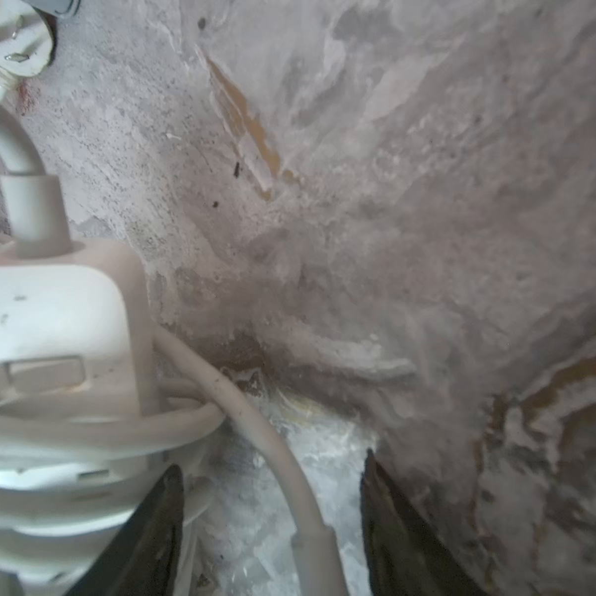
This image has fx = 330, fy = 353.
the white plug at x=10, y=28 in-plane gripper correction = 13.7 cm left, 12.6 cm up.
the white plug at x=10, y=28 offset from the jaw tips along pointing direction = 14.6 cm.
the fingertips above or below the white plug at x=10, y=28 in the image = Below.
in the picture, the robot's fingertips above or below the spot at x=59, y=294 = Below.
